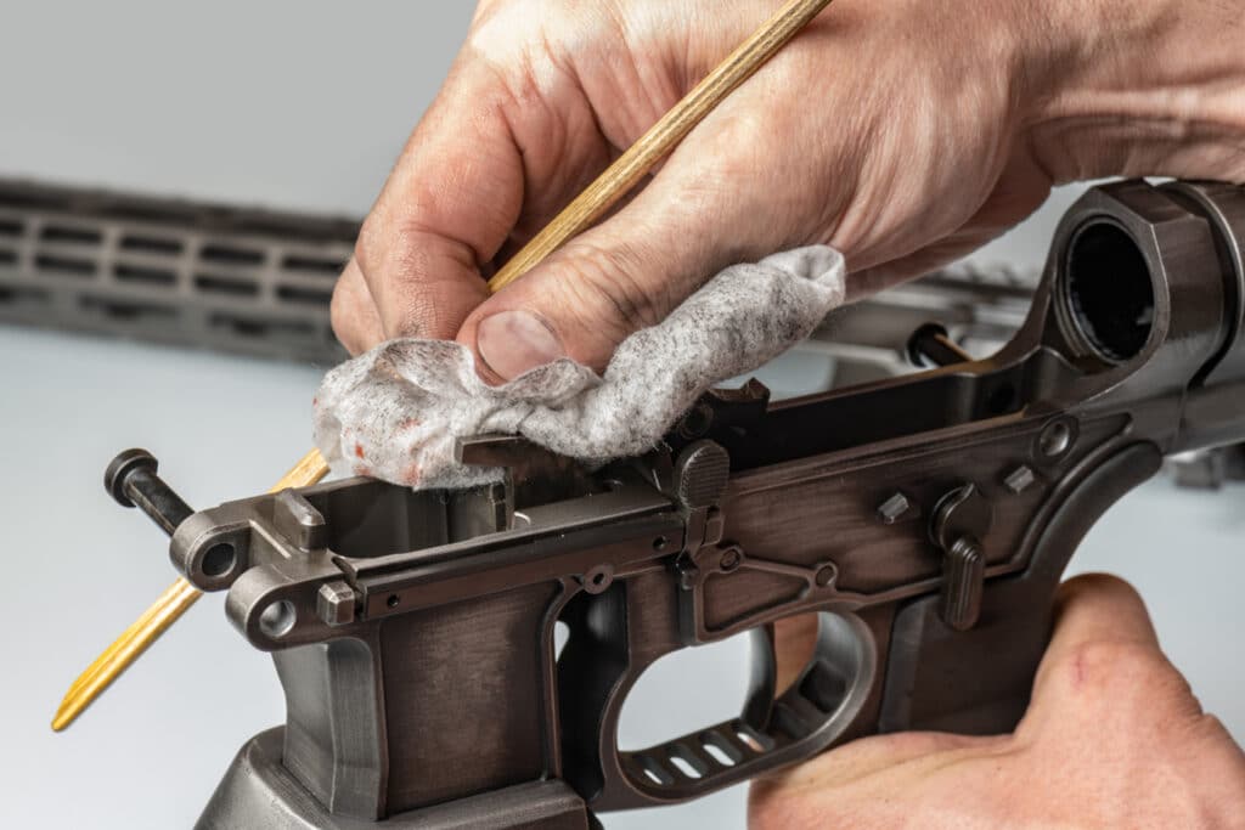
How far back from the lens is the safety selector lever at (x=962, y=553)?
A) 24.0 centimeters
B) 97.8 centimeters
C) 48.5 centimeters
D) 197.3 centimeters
C
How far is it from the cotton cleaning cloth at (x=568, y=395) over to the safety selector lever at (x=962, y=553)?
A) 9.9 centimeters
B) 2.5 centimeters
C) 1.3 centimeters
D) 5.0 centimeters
A
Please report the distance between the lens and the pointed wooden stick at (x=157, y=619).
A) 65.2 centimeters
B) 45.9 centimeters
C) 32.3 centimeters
B
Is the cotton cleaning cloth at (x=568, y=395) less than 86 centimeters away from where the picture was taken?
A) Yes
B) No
A
